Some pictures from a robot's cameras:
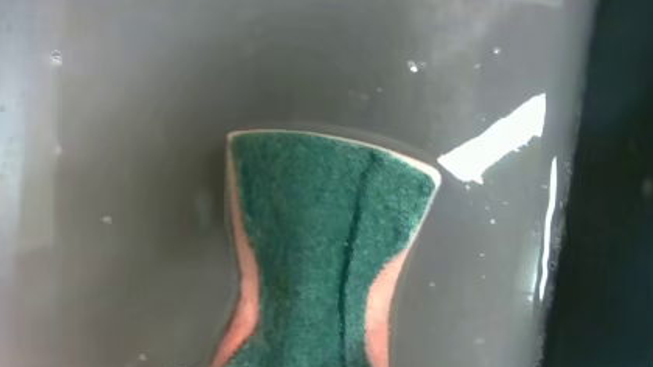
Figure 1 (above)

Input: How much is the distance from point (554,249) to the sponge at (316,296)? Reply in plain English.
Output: As the crow flies, point (554,249) to the sponge at (316,296) is 8.0 centimetres.
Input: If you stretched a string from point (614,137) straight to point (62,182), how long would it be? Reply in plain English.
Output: The Euclidean distance from point (614,137) to point (62,182) measures 15.1 centimetres.
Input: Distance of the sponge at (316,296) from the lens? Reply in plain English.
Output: The distance from the camera to the sponge at (316,296) is 10.6 centimetres.
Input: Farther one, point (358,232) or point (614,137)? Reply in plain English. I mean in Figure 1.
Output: Between point (358,232) and point (614,137), the one lying at greater depth is point (614,137).
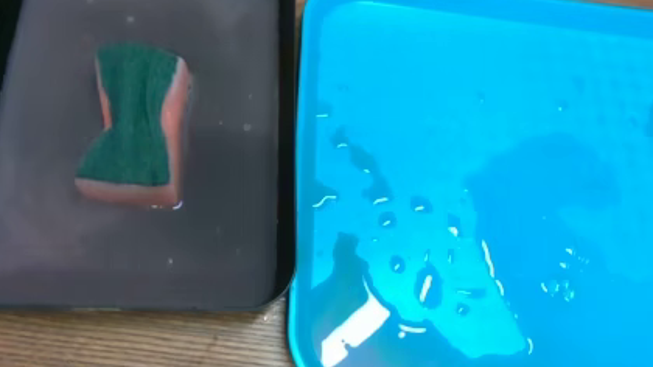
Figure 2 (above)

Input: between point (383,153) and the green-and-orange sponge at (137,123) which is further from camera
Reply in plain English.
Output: As for point (383,153) and the green-and-orange sponge at (137,123), the farther away is point (383,153).
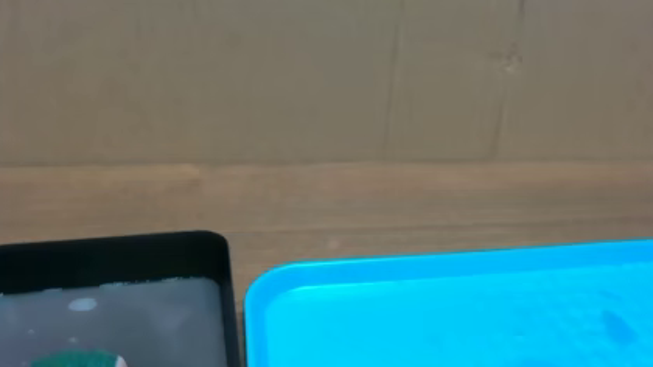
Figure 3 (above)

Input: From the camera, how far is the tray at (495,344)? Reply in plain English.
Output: The tray at (495,344) lies at roughly 34.4 centimetres from the camera.
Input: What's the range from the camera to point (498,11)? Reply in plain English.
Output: Point (498,11) is at a depth of 58.6 centimetres.
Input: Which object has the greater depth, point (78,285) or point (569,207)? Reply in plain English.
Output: Between point (78,285) and point (569,207), the object deeper in the scene is point (569,207).
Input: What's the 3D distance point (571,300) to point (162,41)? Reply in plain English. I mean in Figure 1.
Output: Measured in 3D, the distance from point (571,300) to point (162,41) is 13.6 centimetres.
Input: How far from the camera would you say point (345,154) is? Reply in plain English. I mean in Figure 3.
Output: Relative to the camera, point (345,154) sits at a depth of 63.1 centimetres.
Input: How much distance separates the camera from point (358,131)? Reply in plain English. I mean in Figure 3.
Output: The camera is separated from point (358,131) by 62.1 centimetres.
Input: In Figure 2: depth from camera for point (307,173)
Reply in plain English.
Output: Measured from the camera, point (307,173) is 31.6 centimetres away.
